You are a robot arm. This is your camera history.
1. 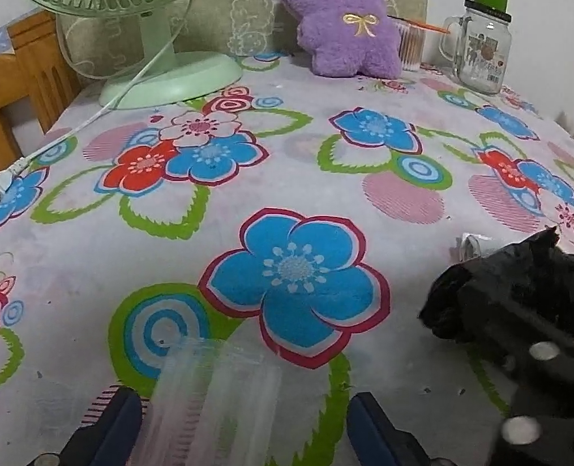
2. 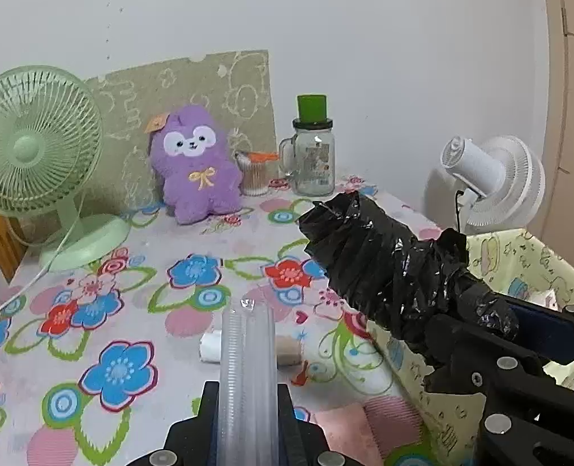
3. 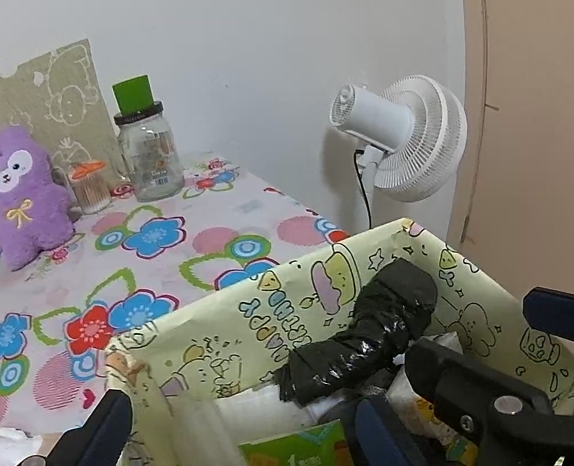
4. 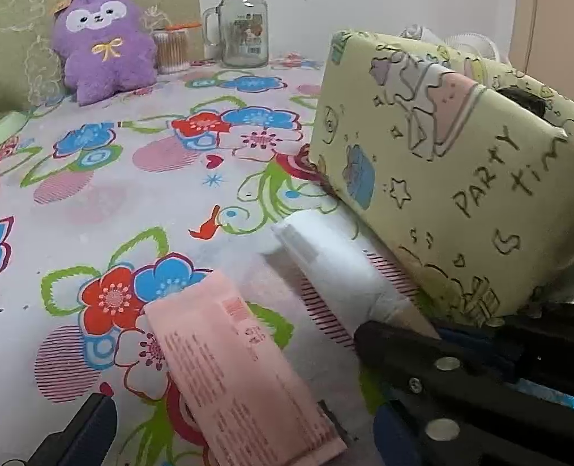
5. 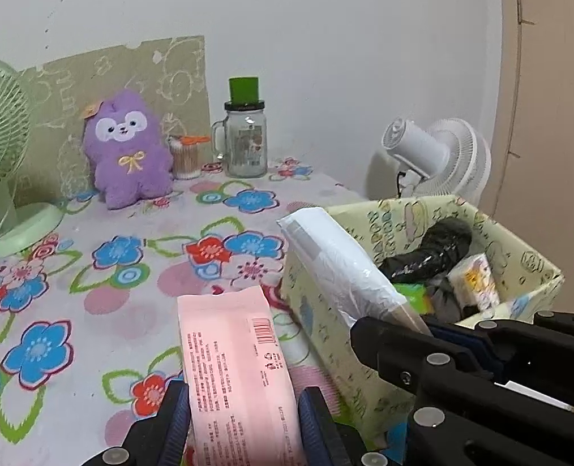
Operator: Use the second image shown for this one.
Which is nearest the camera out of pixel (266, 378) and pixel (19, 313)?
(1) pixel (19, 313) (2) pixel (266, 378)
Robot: 2
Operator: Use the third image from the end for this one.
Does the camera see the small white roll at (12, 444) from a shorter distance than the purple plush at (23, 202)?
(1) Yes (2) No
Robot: 1
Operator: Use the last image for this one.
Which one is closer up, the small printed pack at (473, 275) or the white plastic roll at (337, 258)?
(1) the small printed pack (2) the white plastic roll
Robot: 2
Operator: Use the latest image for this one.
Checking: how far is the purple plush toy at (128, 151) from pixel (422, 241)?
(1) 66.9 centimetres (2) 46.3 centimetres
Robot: 2
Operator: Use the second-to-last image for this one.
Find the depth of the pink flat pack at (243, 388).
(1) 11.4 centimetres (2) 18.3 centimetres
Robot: 1
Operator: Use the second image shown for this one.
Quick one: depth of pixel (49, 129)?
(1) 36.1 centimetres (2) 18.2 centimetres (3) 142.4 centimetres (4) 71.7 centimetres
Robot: 1
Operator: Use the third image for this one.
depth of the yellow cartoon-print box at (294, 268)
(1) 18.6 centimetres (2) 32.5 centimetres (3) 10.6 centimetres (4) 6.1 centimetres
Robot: 1
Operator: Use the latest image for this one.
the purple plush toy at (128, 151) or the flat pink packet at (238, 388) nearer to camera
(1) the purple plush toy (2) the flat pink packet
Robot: 2
